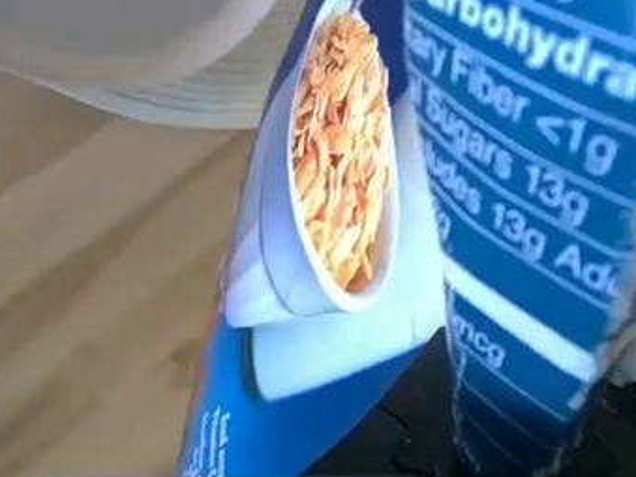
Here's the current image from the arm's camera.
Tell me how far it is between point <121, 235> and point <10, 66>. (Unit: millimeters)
approximately 100 millimeters
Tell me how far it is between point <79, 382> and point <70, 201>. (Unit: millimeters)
approximately 115 millimeters
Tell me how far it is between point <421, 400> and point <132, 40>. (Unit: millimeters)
approximately 274 millimeters
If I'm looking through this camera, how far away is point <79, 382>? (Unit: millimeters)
approximately 380 millimeters
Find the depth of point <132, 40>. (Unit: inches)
approximately 12 inches
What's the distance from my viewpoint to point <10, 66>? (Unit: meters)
approximately 0.29 meters
